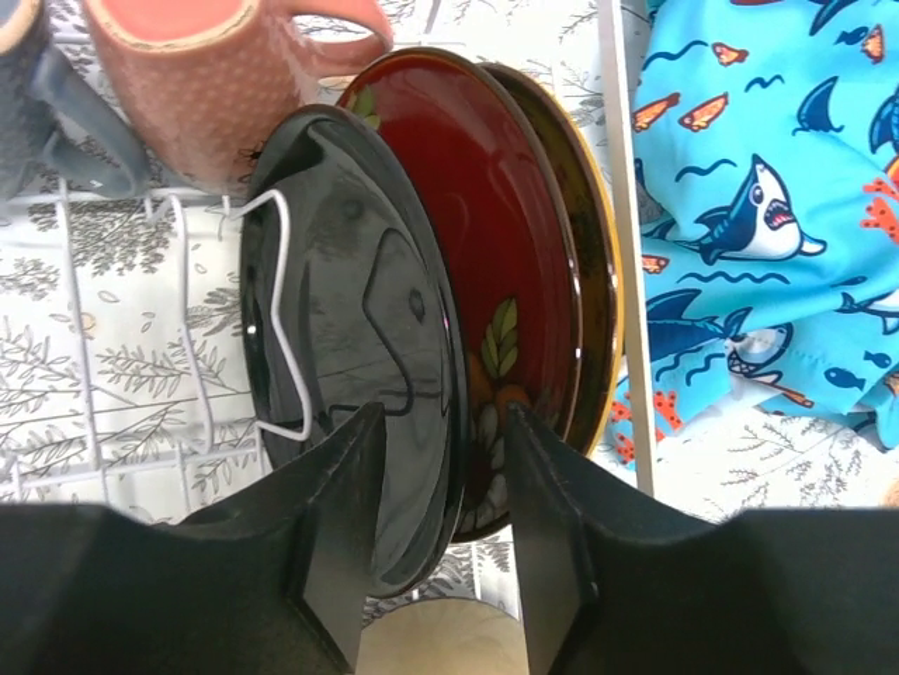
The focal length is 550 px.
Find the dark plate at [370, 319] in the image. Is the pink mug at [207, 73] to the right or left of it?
left

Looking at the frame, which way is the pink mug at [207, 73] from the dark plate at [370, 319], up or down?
up

